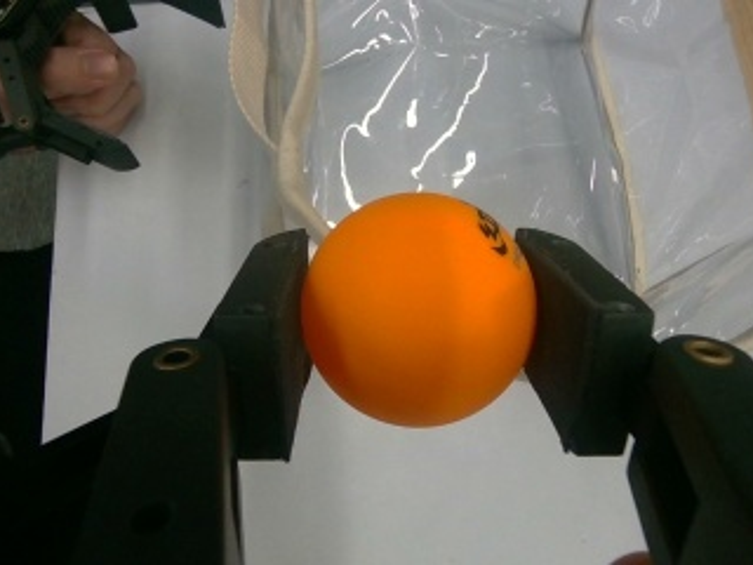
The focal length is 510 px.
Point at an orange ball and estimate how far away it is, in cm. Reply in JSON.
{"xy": [420, 293], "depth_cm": 8.3}
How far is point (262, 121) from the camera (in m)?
0.177
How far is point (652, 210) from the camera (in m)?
0.347
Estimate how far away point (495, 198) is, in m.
0.352
